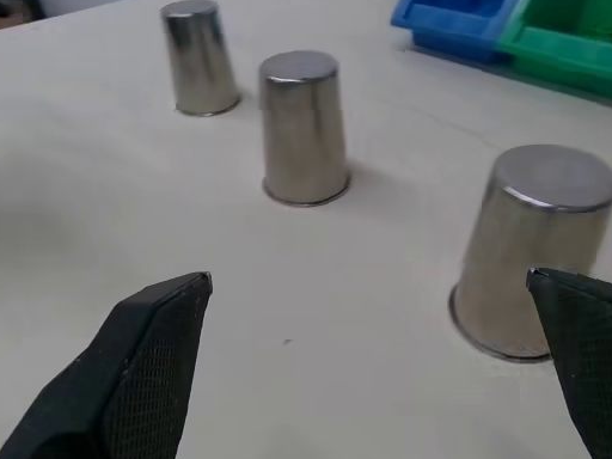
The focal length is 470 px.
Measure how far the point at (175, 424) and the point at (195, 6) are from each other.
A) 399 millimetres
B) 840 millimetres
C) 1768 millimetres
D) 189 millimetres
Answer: A) 399 millimetres
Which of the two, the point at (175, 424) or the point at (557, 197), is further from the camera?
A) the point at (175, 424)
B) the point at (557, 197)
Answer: B) the point at (557, 197)
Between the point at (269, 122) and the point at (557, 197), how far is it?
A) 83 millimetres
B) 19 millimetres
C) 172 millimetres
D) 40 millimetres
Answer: C) 172 millimetres
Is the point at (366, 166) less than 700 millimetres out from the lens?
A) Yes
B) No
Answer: A) Yes
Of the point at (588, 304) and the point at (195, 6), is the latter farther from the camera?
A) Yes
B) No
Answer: A) Yes
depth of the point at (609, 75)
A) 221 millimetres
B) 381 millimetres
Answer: B) 381 millimetres
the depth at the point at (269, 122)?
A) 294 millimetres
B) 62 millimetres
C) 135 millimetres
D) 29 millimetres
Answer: A) 294 millimetres
